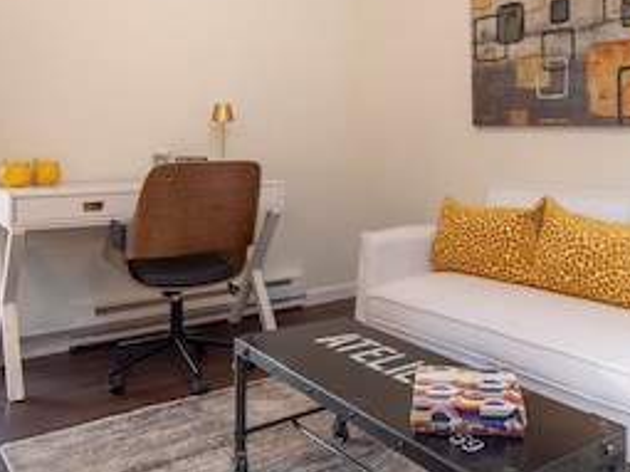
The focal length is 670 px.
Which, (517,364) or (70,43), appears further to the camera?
(70,43)

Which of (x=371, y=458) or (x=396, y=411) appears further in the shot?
(x=371, y=458)

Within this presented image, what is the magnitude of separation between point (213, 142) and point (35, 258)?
3.26ft

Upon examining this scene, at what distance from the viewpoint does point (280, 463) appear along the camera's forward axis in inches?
89.5

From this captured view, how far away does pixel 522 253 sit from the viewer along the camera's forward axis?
8.52ft

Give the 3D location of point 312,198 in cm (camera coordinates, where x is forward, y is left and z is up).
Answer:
(408, -1, 24)

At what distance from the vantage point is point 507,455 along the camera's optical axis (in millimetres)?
1395

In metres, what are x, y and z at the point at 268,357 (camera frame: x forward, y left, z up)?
(2.02, 0.11, -0.33)

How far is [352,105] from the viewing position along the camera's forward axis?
4131 mm

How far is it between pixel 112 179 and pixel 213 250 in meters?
0.74

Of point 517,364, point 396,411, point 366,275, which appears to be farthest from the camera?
point 366,275

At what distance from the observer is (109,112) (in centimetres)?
343

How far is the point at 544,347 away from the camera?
6.56 feet

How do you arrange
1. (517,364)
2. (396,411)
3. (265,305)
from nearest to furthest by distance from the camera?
(396,411), (517,364), (265,305)

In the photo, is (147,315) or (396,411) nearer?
(396,411)

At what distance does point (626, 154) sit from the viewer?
8.47 ft

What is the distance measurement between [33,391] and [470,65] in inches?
93.9

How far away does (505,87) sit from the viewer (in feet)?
10.1

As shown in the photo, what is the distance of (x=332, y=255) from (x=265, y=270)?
17.2 inches

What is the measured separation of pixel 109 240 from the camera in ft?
10.2

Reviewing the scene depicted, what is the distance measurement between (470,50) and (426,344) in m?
1.58

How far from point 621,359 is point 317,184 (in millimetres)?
2500

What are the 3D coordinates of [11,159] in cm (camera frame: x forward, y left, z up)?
(325, 132, 37)
